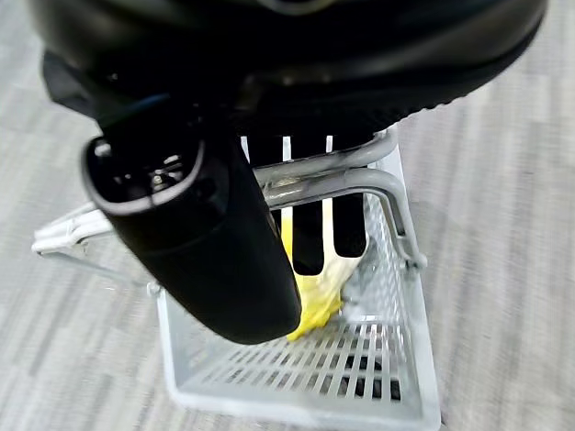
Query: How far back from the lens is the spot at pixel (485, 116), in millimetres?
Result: I'd say 635 mm.
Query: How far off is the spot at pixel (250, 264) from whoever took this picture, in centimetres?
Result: The spot at pixel (250, 264) sits about 6.3 cm away.
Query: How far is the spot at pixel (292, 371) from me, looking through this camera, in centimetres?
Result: 30.2 cm or so.
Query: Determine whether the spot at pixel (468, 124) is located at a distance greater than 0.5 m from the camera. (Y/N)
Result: Y
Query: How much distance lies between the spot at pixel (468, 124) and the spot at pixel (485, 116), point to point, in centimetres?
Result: I get 3.9 cm.
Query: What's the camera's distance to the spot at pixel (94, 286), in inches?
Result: Estimated at 30.2 in.
